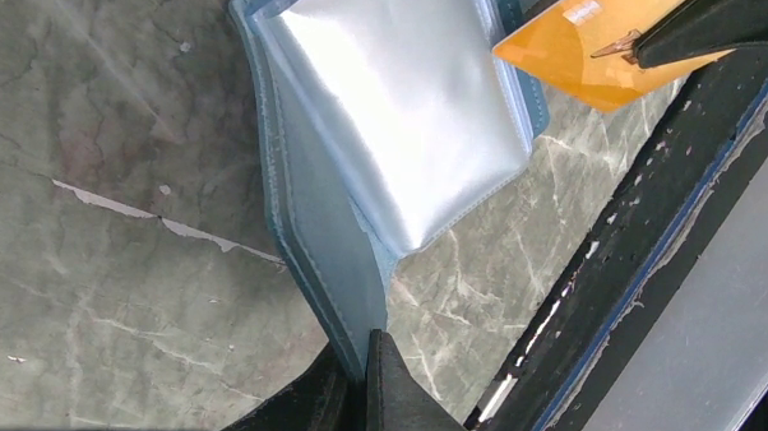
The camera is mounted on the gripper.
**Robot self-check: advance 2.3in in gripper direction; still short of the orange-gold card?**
Yes.

